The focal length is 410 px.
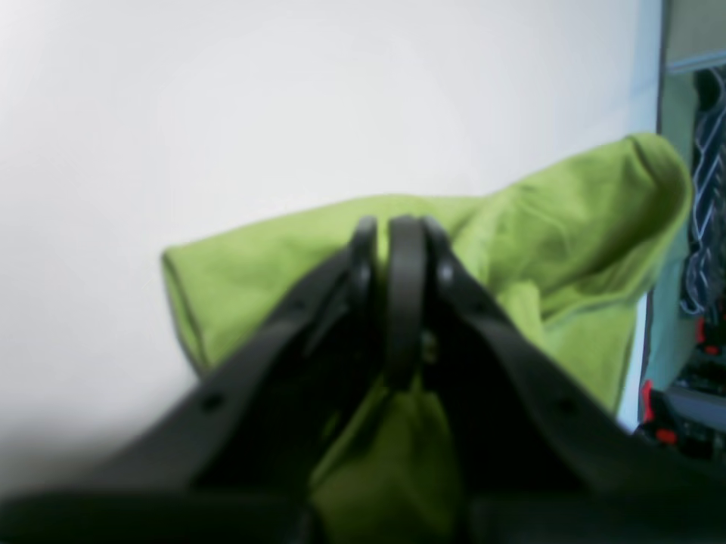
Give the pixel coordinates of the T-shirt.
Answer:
(550, 227)

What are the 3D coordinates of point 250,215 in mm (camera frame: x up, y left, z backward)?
(17, 33, -124)

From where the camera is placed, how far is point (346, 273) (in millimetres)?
97

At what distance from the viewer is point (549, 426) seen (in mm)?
57

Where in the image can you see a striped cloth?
[713,188]

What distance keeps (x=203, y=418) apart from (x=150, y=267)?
0.06m

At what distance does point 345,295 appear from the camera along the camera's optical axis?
0.09 metres

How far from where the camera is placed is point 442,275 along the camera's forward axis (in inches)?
3.63

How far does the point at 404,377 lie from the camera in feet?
0.32

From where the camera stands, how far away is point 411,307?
0.09 m

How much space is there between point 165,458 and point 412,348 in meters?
0.06

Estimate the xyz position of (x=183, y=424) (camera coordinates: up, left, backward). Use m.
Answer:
(-0.022, 0.026, -0.060)

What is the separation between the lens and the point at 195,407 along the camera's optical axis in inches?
2.50

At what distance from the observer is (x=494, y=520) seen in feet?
0.12
